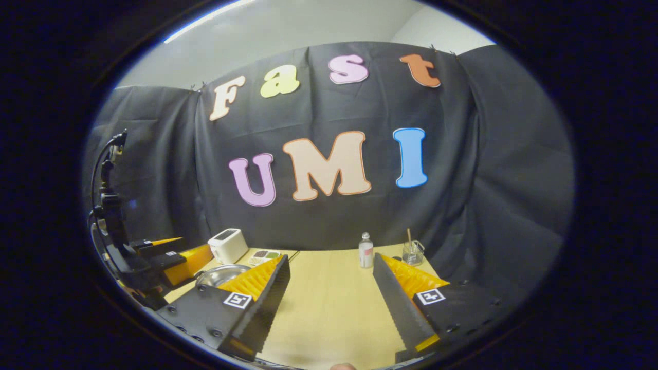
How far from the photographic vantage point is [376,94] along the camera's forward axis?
56.9 centimetres

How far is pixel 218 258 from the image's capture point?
619mm

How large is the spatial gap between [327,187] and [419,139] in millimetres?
466

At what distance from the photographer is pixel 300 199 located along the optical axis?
72.9 cm

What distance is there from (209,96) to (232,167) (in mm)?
509

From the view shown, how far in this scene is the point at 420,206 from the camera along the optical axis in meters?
0.66

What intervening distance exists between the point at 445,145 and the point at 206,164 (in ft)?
3.92

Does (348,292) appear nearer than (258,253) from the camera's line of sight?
Yes

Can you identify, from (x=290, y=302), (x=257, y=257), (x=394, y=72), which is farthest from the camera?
(x=257, y=257)

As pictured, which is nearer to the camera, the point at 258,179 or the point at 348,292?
the point at 348,292

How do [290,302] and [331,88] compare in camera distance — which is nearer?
[290,302]

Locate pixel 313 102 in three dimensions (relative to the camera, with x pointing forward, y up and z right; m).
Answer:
(0.608, 0.419, -0.067)

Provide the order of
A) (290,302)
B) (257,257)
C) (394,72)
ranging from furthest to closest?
(257,257), (394,72), (290,302)

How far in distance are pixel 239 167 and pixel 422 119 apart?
0.89m

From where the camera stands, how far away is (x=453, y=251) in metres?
0.65

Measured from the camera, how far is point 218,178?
0.74 m

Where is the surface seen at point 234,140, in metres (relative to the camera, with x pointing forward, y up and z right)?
(0.694, 0.279, -0.478)

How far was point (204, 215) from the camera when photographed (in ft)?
2.63

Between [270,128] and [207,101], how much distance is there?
0.48 meters

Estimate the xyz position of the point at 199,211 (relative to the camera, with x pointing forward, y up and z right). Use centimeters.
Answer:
(78.4, -15.8, -81.4)

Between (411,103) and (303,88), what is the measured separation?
482 millimetres

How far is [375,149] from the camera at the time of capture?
0.63 metres

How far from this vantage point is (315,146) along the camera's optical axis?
65.8cm
